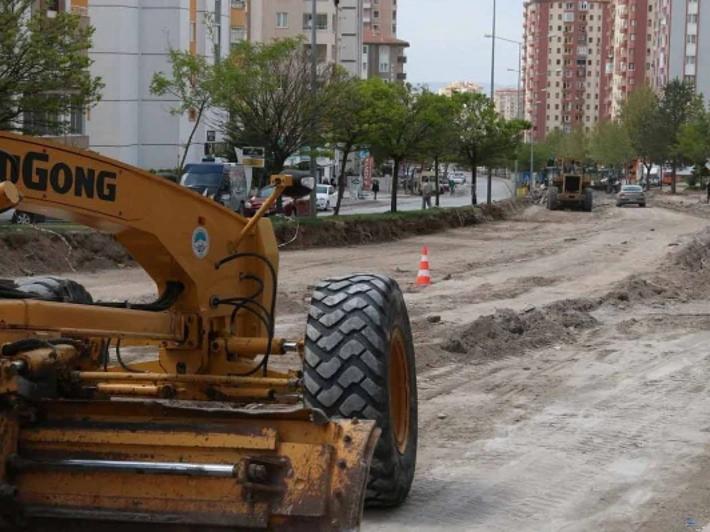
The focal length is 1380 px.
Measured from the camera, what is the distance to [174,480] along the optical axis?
571 centimetres

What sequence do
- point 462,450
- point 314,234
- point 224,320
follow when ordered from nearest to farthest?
point 224,320, point 462,450, point 314,234

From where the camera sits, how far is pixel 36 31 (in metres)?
28.7

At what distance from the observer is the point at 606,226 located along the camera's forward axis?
47.8 m

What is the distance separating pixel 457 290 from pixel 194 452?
1814 cm

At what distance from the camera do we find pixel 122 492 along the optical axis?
5.71 meters

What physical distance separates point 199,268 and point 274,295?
68cm

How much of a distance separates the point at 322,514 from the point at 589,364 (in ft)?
30.6

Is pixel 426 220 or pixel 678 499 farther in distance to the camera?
pixel 426 220

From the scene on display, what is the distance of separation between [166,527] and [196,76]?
39.0 m

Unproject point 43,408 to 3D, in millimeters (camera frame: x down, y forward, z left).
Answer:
(612, 5897, 1336)

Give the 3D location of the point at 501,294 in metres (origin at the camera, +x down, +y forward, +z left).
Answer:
(0.47, 22.88, -2.43)

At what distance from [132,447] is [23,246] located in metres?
20.8

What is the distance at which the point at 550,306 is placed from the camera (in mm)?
19870

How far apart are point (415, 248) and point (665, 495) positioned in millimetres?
27435

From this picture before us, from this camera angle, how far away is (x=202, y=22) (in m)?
61.7

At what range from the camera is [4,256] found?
25.0 metres

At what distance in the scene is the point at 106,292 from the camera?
22094mm

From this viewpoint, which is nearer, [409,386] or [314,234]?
[409,386]

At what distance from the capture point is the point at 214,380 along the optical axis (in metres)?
7.15

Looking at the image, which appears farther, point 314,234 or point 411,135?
point 411,135

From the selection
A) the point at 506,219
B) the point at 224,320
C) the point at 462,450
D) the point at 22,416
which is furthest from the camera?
the point at 506,219

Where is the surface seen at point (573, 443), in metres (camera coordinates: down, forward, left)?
(1.32, 10.28, -1.63)
